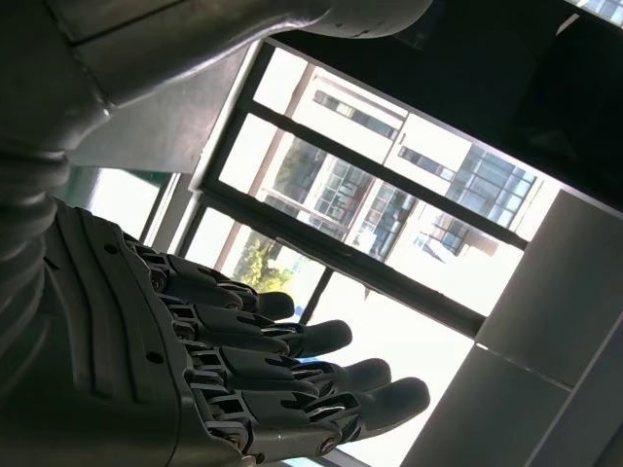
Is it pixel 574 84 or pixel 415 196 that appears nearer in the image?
pixel 574 84

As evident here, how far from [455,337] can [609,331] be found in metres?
0.939

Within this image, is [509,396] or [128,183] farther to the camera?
[509,396]

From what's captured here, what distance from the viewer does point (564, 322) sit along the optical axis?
2485 millimetres

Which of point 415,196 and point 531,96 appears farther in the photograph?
point 415,196

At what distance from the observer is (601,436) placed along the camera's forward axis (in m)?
2.497

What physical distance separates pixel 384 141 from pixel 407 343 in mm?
1454

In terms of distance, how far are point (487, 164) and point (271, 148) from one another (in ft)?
5.036

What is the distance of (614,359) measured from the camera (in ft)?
7.981

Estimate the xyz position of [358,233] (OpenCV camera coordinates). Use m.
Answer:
(0.343, -0.003, 2.998)

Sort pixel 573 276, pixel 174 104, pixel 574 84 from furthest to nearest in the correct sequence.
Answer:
pixel 573 276
pixel 174 104
pixel 574 84

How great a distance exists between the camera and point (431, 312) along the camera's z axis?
9.405 ft

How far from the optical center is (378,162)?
2956mm

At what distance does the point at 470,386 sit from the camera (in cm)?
266.2

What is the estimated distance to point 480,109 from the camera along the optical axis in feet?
1.288

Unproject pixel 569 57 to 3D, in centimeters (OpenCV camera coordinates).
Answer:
(24.0, -16.3, 37.3)

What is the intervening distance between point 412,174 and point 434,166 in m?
0.164

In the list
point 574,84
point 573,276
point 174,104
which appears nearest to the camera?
point 574,84

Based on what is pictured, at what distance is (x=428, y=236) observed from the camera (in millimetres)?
2913

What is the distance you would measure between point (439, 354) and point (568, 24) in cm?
282.6

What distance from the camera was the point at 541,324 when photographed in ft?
8.274

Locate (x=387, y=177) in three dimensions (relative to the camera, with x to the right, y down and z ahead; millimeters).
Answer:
(543, -394, 2938)

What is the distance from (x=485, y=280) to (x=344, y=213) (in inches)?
43.03
